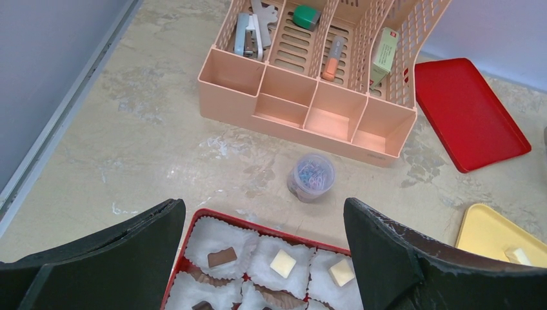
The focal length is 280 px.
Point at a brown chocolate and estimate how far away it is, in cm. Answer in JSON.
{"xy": [224, 256], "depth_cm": 34.8}
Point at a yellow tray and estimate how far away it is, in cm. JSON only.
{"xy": [491, 234], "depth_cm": 46.3}
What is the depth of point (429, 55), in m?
0.639
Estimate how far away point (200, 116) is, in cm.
44.6
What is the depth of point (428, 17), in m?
0.459
